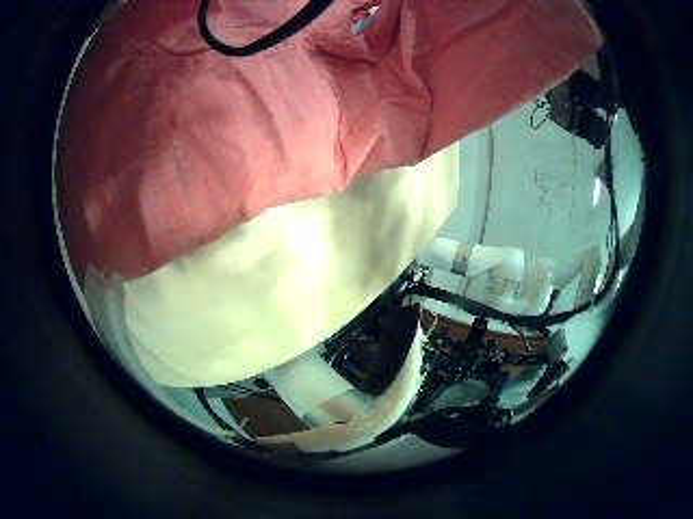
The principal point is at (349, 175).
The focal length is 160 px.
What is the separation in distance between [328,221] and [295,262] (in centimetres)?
5.2

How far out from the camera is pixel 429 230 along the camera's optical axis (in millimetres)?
397

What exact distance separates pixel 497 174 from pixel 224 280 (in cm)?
130.2

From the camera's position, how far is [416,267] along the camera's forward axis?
17.20 inches

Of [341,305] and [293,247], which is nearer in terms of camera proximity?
[293,247]

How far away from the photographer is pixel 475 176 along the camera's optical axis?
94.1 centimetres

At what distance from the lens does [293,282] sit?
0.446 ft

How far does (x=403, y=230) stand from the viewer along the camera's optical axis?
28.5cm

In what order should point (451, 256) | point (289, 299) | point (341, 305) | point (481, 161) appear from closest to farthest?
point (289, 299)
point (341, 305)
point (451, 256)
point (481, 161)

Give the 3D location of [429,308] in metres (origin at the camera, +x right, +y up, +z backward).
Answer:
(0.772, -1.273, -1.176)

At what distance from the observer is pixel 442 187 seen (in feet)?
1.485

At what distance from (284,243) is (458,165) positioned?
73.1 centimetres

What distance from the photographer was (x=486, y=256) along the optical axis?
30.5cm

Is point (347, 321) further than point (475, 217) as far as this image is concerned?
No

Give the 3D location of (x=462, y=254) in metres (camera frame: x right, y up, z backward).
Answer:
(0.298, -0.207, -0.348)

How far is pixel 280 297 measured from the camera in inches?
4.94

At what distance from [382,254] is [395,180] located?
4.65 inches

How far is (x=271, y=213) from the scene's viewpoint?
4.83 inches

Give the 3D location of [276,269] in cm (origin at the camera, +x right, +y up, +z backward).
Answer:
(-6.4, -8.3, -12.4)

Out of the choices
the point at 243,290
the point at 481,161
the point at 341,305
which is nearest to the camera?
the point at 243,290

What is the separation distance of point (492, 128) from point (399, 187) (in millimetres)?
1053

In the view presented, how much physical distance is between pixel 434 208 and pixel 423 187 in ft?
0.381
